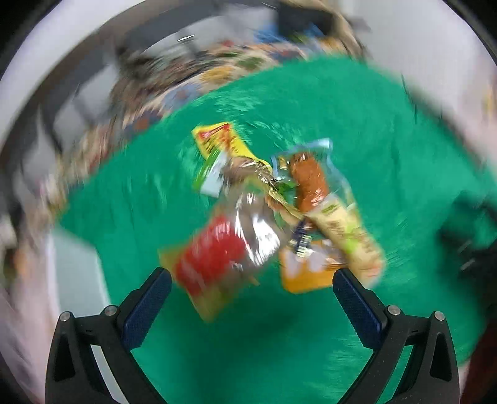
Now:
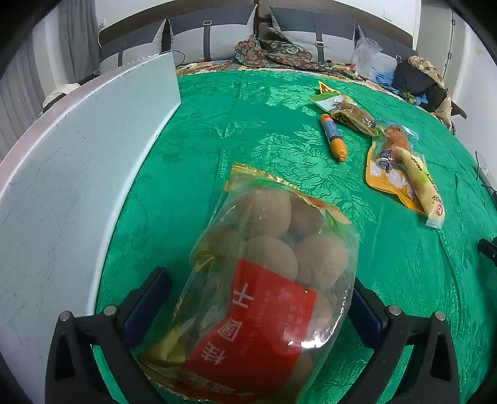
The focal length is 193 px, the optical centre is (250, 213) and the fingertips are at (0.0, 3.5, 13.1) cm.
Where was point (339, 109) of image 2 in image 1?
[228, 186]
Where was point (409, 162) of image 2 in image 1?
[327, 231]
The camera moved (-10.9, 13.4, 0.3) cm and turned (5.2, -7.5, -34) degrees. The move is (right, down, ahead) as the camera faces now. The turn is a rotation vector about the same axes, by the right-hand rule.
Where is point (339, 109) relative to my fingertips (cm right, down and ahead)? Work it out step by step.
In image 1: (228, 186)
Lens distortion: too large to triangulate
Depth ≈ 21.7 cm
Right of the camera ≈ 12.2 cm
Down from the camera ≈ -14.4 cm
From the fingertips = (right, down, depth) - fingertips = (12.2, -14.4, 21.7) - (0.0, 3.5, 13.1) = (12.2, -17.9, 8.6) cm
Between the fingers? no
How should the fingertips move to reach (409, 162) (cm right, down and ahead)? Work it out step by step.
In image 1: (327, 231)
Lens distortion: too large to triangulate
Depth ≈ 15.1 cm
Right of the camera ≈ 17.3 cm
Down from the camera ≈ -5.6 cm
From the fingertips = (right, down, depth) - fingertips = (17.3, -5.6, 15.1) - (0.0, 3.5, 13.1) = (17.3, -9.1, 2.0) cm
Between the fingers? no
